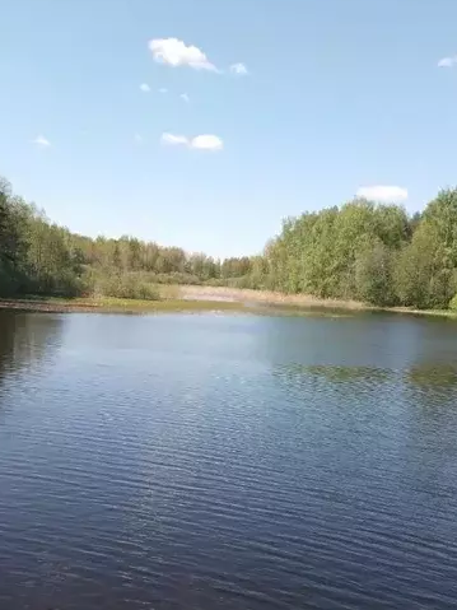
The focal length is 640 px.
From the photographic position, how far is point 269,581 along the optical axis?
1264 centimetres

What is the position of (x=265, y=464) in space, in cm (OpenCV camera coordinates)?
(121, 521, 2063)

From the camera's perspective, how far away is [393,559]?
46.7ft

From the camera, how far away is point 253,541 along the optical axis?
1456cm

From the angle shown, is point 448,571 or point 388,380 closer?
point 448,571

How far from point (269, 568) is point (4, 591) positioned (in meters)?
5.35

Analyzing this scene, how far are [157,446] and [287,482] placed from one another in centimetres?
513

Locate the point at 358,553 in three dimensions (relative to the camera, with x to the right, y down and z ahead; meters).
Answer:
(2.99, 5.71, 14.39)

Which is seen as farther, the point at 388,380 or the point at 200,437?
the point at 388,380

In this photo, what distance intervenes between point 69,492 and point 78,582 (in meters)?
5.17

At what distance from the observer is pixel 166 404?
2881 cm

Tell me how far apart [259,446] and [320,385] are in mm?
14413

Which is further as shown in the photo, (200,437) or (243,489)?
(200,437)

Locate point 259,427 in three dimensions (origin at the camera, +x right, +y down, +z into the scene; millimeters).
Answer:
(1230, 4953, 25606)

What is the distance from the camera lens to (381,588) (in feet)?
41.7

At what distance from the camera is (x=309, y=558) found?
13911 millimetres

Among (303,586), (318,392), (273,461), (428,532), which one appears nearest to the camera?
(303,586)

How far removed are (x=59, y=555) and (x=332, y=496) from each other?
823 centimetres

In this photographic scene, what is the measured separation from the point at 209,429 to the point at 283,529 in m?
9.58

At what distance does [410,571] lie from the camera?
13.7 meters

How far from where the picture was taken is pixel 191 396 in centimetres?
3105

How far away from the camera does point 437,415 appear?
30200mm

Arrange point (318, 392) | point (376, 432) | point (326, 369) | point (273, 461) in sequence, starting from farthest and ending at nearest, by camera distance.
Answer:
point (326, 369) → point (318, 392) → point (376, 432) → point (273, 461)
